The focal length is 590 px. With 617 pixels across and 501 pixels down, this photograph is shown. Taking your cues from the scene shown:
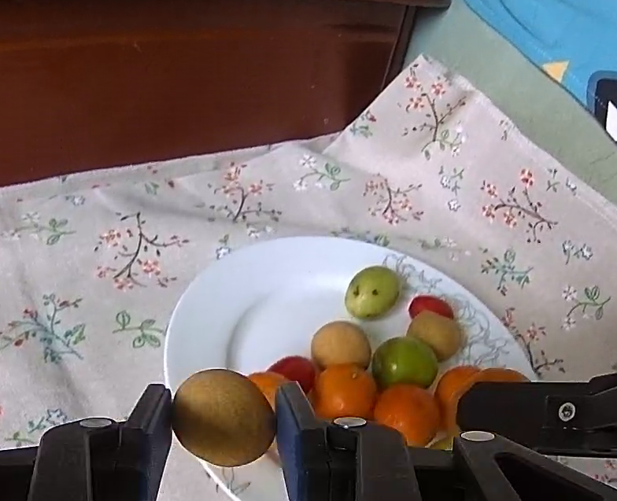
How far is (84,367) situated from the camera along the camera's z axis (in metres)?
0.263

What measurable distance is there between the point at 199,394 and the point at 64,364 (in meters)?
0.150

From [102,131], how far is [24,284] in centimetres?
11.3

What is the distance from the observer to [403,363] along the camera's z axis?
281mm

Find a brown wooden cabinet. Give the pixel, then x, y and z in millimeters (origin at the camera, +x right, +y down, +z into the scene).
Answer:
[70,68], at (-133, -105, 304)

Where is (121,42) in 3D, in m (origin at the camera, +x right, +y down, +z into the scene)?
(-0.105, -0.121, 0.313)

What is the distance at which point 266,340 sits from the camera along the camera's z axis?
11.85 inches

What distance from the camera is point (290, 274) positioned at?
33.9 cm

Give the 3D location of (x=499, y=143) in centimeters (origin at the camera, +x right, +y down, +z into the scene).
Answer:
(13.6, -7.5, 39.6)

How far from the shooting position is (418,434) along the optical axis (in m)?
0.256

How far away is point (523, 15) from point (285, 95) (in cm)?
18.2

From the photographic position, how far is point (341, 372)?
265mm

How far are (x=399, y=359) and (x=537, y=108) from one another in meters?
0.214

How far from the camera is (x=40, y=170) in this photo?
0.338m

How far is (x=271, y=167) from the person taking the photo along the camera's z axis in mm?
425

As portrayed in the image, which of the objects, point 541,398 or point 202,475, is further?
point 202,475

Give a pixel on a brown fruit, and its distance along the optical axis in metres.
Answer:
[225,418], 0.139 metres

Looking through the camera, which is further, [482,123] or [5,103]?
[482,123]

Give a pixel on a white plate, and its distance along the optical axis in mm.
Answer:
(227,311), 301 mm

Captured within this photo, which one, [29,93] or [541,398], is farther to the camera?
[29,93]
